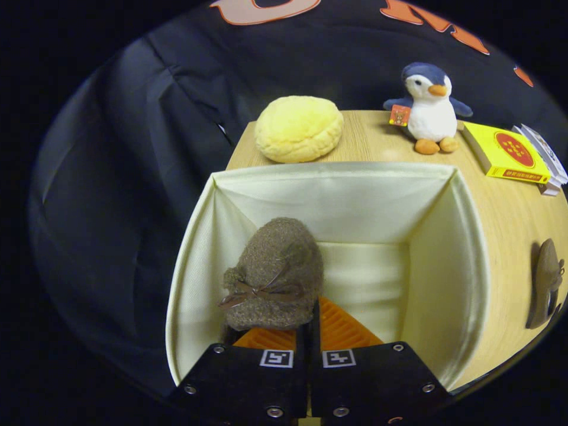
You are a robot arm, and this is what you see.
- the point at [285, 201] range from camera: 17.5 cm.
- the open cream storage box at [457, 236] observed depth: 9.6 cm.
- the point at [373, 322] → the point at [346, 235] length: 13.1 cm.
